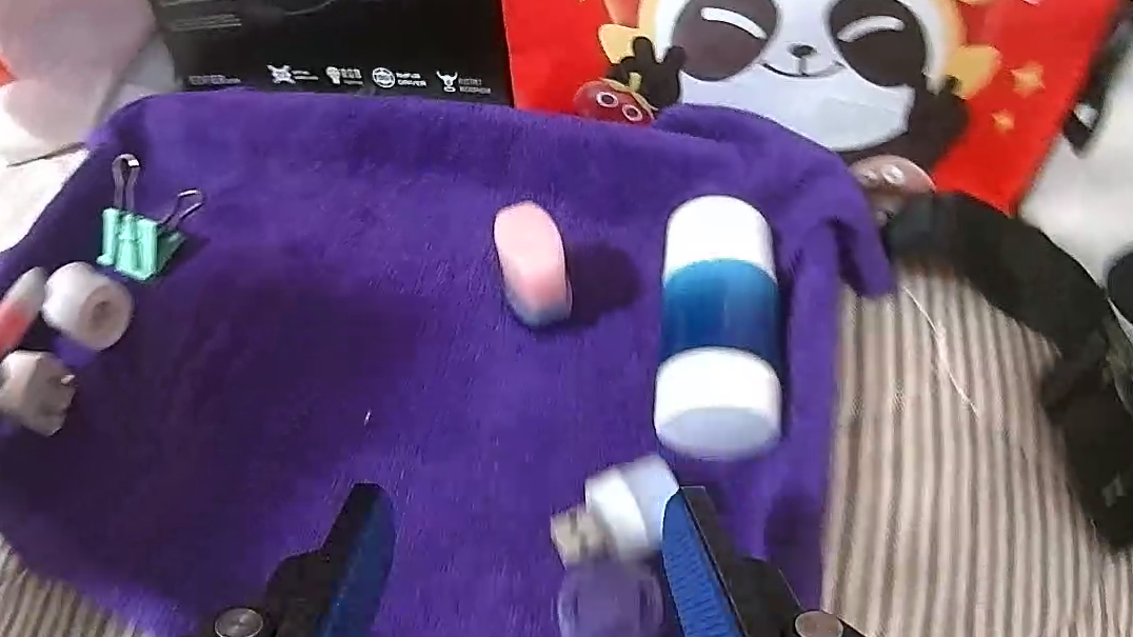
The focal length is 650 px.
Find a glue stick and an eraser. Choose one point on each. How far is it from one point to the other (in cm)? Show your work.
Glue stick: pixel (718, 330), depth ≈ 17.3 cm
Eraser: pixel (533, 261), depth ≈ 19.4 cm
Gap in the image plane ≈ 5.5 cm
Depth gap = 19.4 - 17.3 = 2.1 cm
Distance = √(gap in the image plane² + depth gap²) = √(5.5² + 2.1²) = 5.9 cm
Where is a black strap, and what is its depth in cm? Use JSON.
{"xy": [1084, 357], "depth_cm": 16.4}
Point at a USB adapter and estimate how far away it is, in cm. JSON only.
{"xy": [615, 510], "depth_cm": 16.0}
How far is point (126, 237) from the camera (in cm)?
24.4
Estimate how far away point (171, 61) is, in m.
0.324
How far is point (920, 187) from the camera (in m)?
0.223
